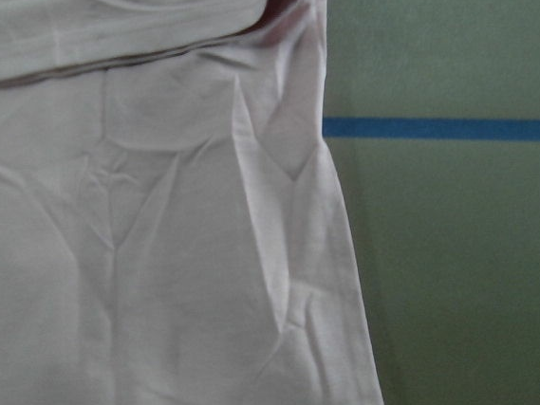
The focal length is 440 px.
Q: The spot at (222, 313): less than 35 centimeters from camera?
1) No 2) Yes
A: 2) Yes
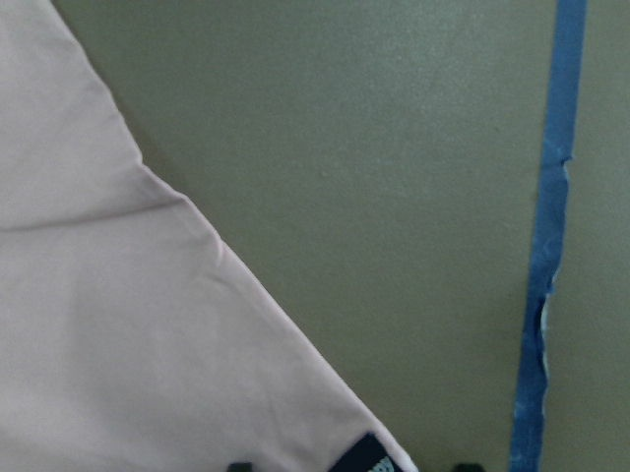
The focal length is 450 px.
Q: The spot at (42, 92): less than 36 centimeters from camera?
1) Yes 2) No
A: 1) Yes
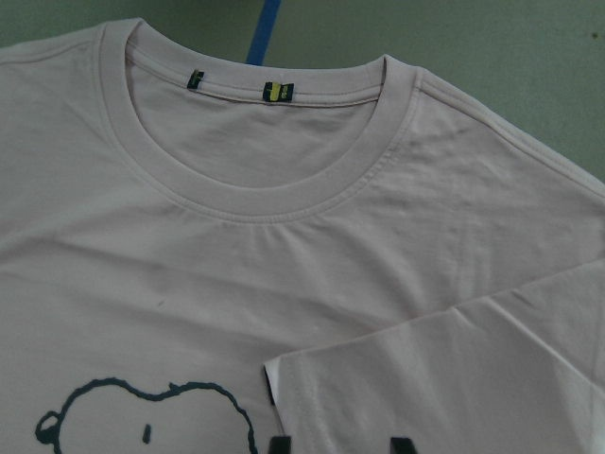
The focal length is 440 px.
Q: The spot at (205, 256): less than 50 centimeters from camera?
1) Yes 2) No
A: 1) Yes
